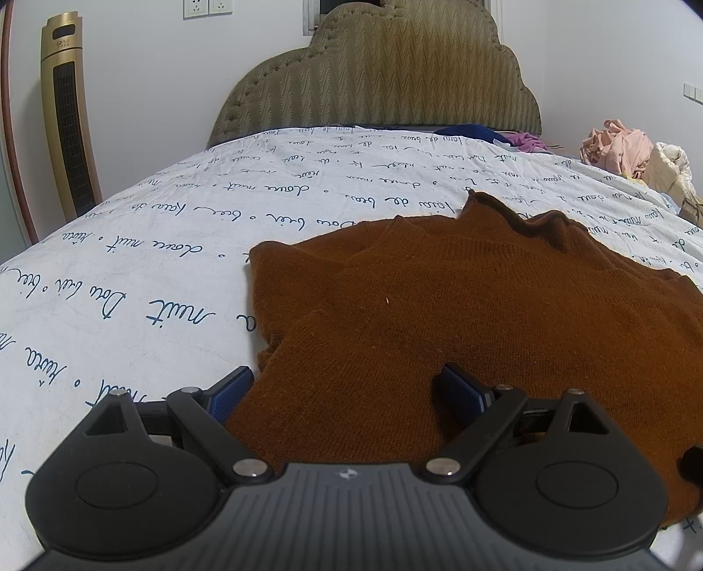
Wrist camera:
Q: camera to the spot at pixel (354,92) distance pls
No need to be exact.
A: Approximately 1.14 metres.
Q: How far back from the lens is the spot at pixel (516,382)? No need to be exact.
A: 0.13 metres from the camera.
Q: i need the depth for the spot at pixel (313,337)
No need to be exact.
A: About 0.15 metres from the camera.
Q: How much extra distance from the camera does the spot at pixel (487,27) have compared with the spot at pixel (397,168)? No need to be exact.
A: The spot at pixel (487,27) sits 0.80 metres further back.
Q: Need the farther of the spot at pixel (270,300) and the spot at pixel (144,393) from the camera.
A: The spot at pixel (270,300), by depth.
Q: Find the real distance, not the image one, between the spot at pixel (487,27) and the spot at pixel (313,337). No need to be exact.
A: My estimate is 2.00 metres.
